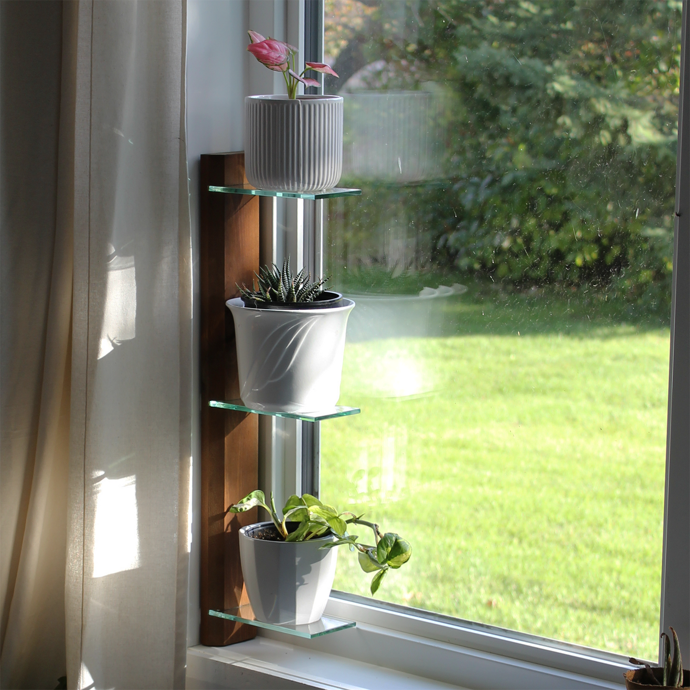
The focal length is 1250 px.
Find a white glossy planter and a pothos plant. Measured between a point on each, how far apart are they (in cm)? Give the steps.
White glossy planter: at (289, 355), depth ≈ 133.8 cm
Pothos plant: at (336, 526), depth ≈ 138.0 cm
Offset in the image plane ≈ 19.6 cm
Depth offset = 138.0 - 133.8 = 4.2 cm
Distance = √(offset in the image plane² + depth offset²) = √(19.6² + 4.2²) = 20.0 cm
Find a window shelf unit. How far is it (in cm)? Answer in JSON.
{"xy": [223, 393], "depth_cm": 143.4}
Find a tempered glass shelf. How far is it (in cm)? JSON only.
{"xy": [288, 415], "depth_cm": 135.8}
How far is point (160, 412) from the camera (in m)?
1.336
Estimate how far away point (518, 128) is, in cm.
134.2
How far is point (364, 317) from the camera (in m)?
1.461
